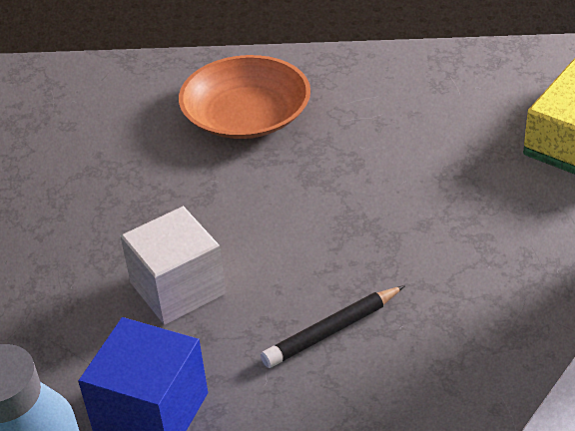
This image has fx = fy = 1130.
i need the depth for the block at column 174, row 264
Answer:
24.1 inches
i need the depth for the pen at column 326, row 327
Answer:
24.2 inches
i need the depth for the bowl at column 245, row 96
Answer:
30.7 inches
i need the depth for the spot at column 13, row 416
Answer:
17.7 inches
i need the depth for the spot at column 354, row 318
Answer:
24.5 inches
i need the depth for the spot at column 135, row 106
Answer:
30.9 inches
